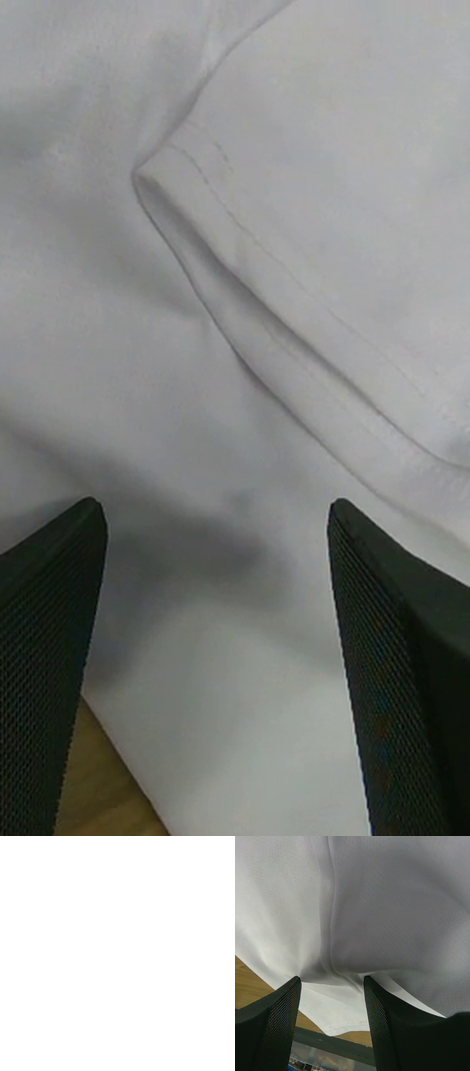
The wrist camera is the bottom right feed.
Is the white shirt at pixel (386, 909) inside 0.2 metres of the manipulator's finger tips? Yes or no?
Yes
